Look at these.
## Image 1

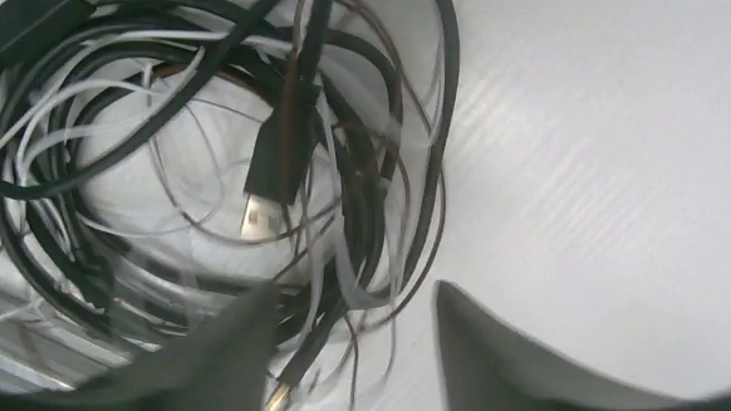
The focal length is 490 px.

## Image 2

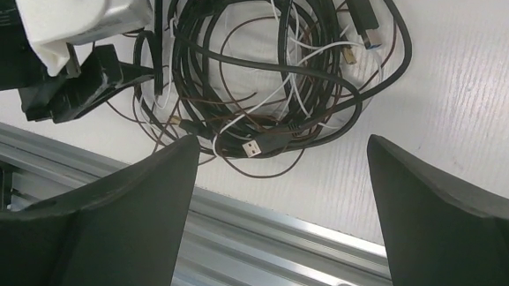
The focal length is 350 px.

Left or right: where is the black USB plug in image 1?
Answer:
left
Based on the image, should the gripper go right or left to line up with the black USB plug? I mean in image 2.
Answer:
right
